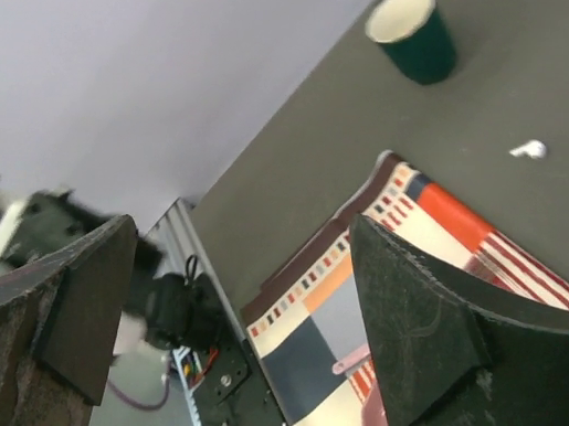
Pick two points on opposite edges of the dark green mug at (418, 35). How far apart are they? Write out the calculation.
True size ≈ 7.9 cm
Endpoints: (383, 50), (445, 25)
Apparent size = √((445 − 383)² + (50 − 25)²) = 67 px
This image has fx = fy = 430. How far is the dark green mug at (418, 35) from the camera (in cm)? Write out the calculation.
Distance from the camera = focal length × true size / apparent size = 430 × 7.9 / 67 = 50.7 cm
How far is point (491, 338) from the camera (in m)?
0.064
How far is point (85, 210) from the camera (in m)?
0.305
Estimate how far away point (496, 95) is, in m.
0.521
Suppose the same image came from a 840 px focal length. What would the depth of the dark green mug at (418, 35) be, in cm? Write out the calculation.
Distance from the camera = focal length × true size / apparent size = 840 × 7.9 / 67 = 99.0 cm
